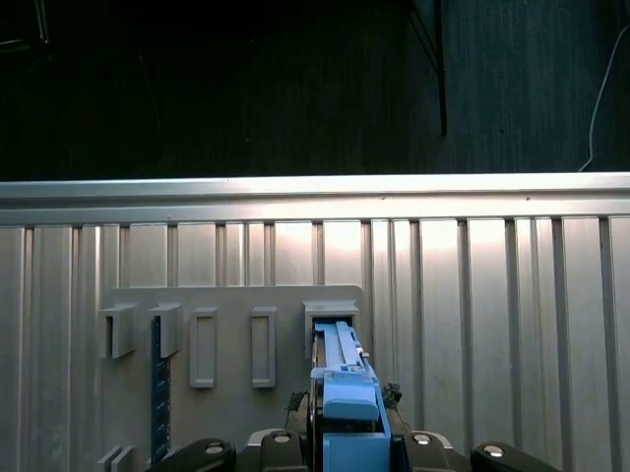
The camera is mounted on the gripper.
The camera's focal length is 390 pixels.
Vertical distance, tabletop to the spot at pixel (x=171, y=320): 1.9 cm
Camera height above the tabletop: 31.4 cm
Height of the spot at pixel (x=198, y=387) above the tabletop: 1.7 cm
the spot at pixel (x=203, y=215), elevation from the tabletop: 0.0 cm
